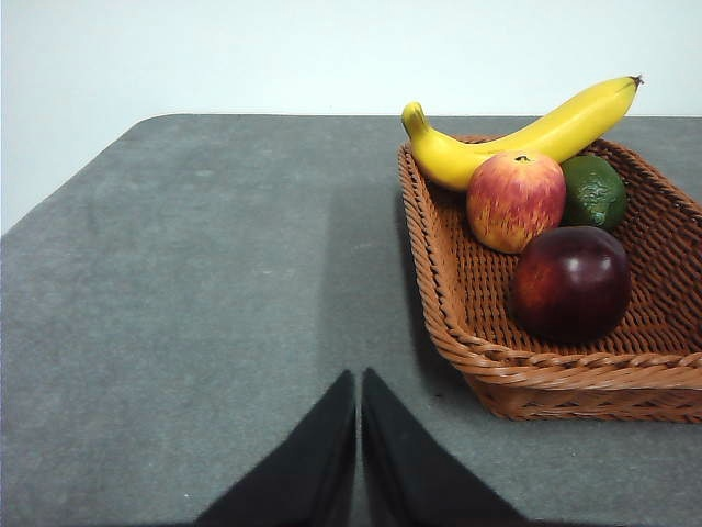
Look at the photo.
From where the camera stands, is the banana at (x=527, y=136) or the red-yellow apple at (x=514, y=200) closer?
the red-yellow apple
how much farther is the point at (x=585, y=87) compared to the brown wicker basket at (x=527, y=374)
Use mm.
490 millimeters
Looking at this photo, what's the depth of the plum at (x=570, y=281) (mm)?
264 millimeters
